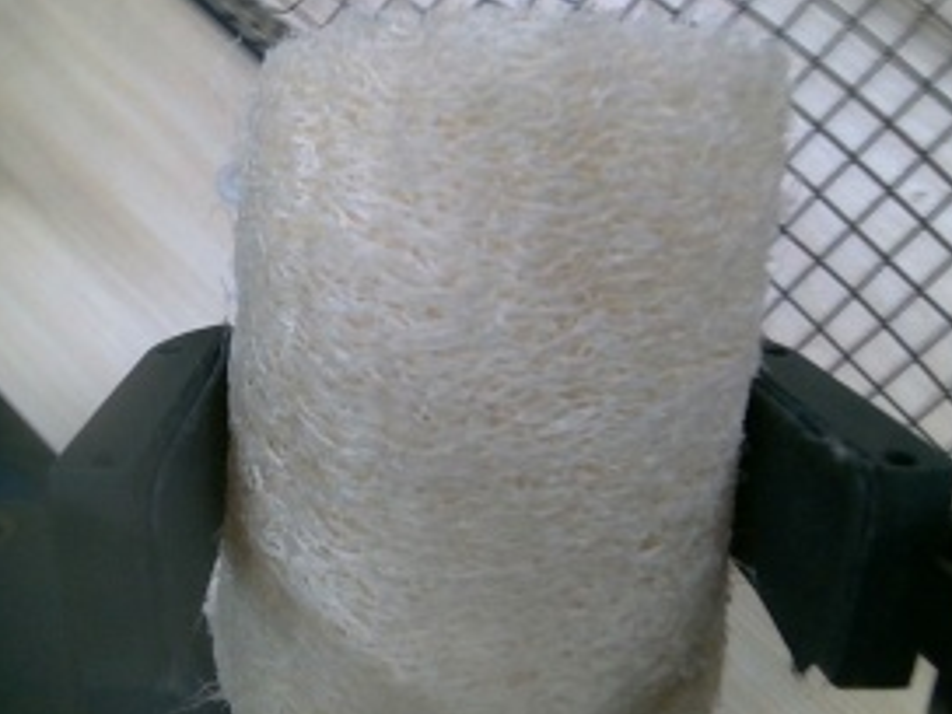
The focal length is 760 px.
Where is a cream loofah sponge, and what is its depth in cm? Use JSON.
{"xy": [505, 369], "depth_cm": 6.7}
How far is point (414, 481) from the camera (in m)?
0.07
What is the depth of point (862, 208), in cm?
21.4
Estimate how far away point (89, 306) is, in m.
0.31
